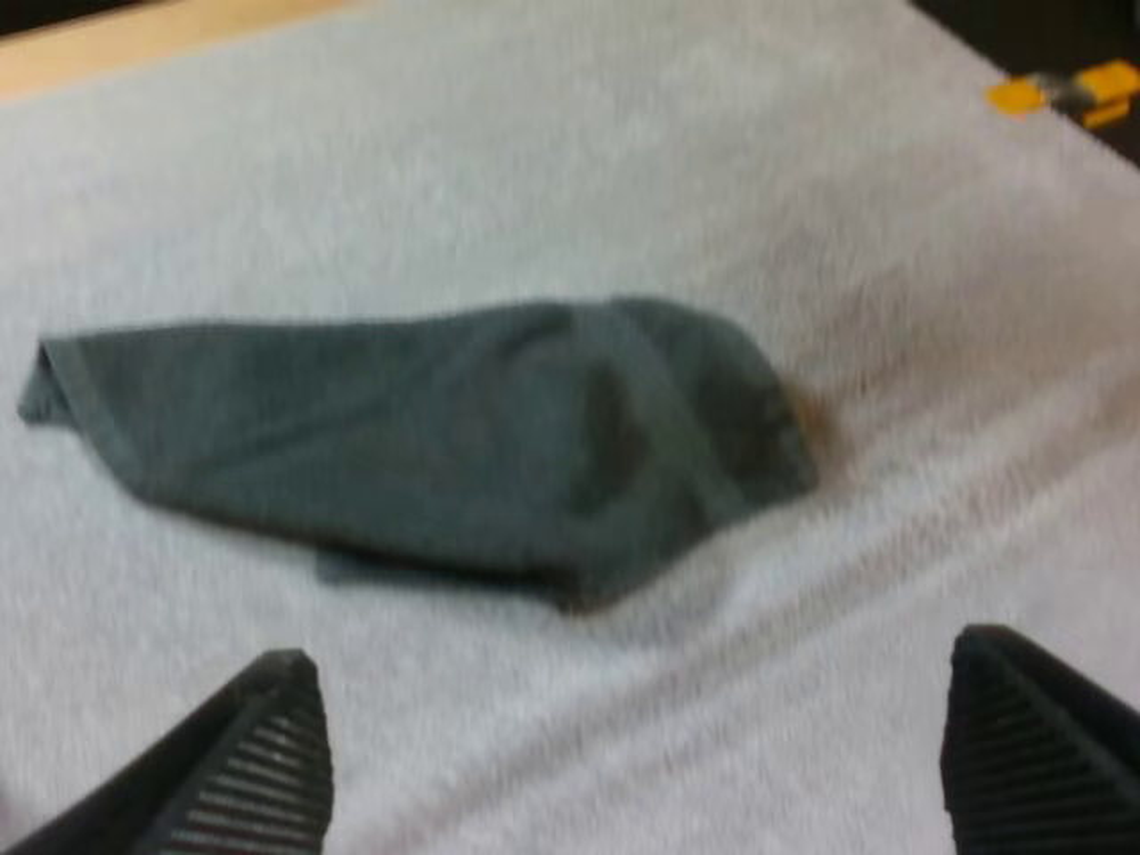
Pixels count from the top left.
> What's the depth of the towel in this frame, in m?
0.467
> Looking at this picture, how long is the towel, in m?
0.302
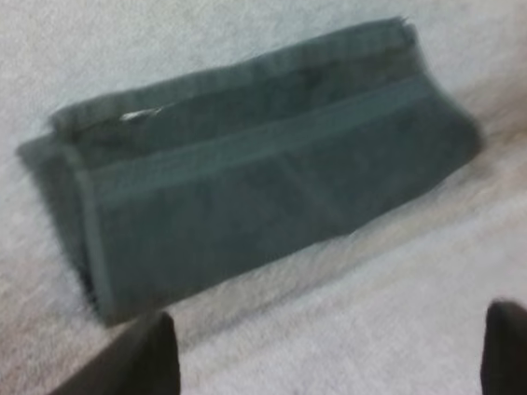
> What's the depth of the towel in this frame, in m?
0.385
